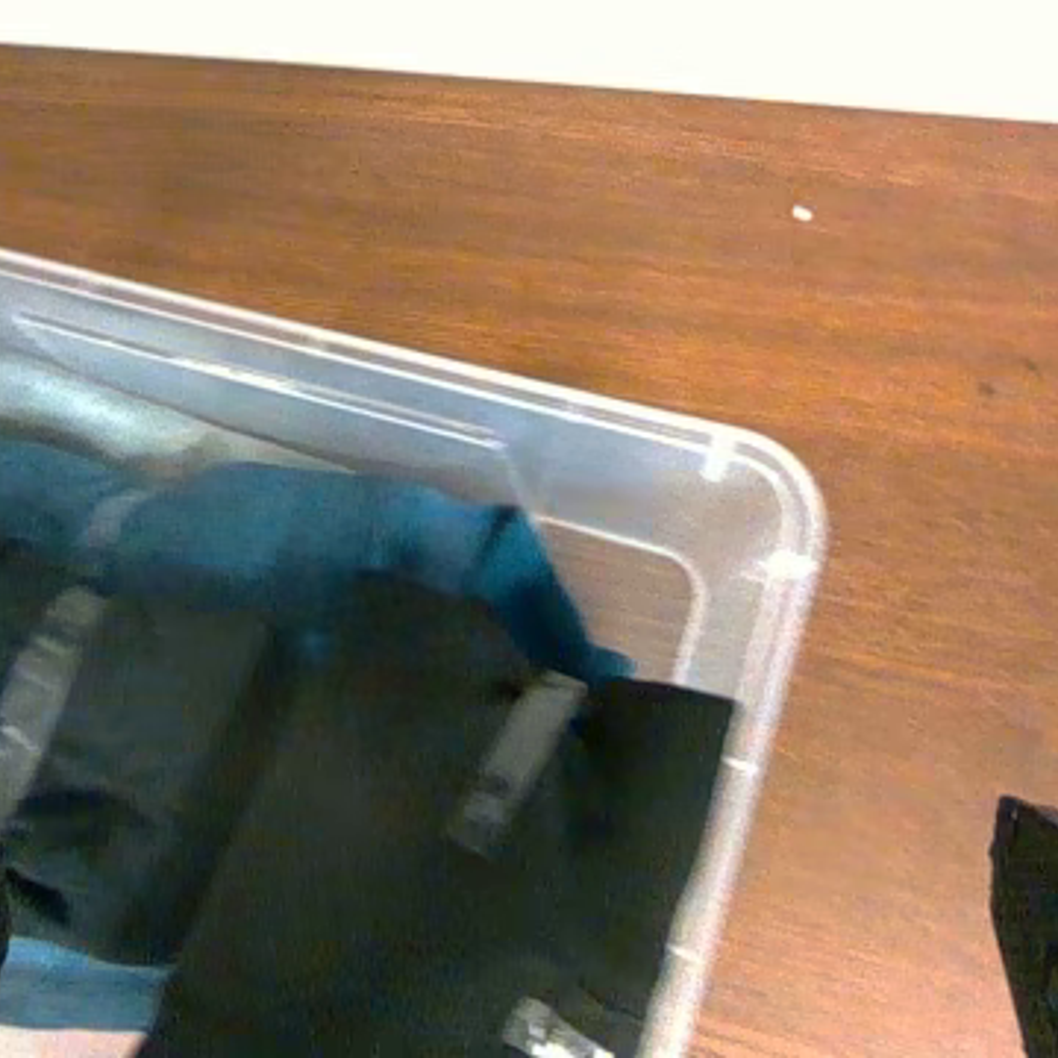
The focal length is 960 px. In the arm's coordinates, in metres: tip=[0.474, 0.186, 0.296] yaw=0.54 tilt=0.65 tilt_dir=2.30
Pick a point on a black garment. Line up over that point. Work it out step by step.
Black garment: at (377, 941)
Spot straight below the gripper: (546, 780)
Offset right in the picture ≈ -0.041 m
Offset up in the picture ≈ -0.038 m
Picture right, in the arm's axes = (cos(yaw), sin(yaw)) = (cos(0.54), sin(0.54)) = (0.858, 0.514)
Picture up, in the arm's axes = (-sin(yaw), cos(yaw)) = (-0.514, 0.858)
Move = offset right × picture right + offset up × picture up = -0.041 × (0.858, 0.514) + (-0.038) × (-0.514, 0.858) = (-0.016, -0.054) m
Goal = tip + move = (0.474, 0.186) + (-0.016, -0.054) = (0.458, 0.132) m
Length of the move = √((-0.016)² + (-0.054)²) = 0.056 m
Lined up to begin with (within 0.02 m)? 0.056 ≥ 0.02, so no
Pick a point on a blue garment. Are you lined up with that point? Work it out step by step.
Blue garment: at (251, 539)
Spot straight below the gripper: (546, 780)
Offset right in the picture ≈ -0.106 m
Offset up in the picture ≈ 0.079 m
Picture right, in the arm's axes = (cos(yaw), sin(yaw)) = (cos(0.54), sin(0.54)) = (0.858, 0.514)
Picture up, in the arm's axes = (-sin(yaw), cos(yaw)) = (-0.514, 0.858)
Move = offset right × picture right + offset up × picture up = -0.106 × (0.858, 0.514) + 0.079 × (-0.514, 0.858) = (-0.132, 0.013) m
Goal = tip + move = (0.474, 0.186) + (-0.132, 0.013) = (0.342, 0.199) m
Length of the move = √((-0.132)² + 0.013²) = 0.133 m
Lined up (within 0.02 m)? 0.133 ≥ 0.02, so no
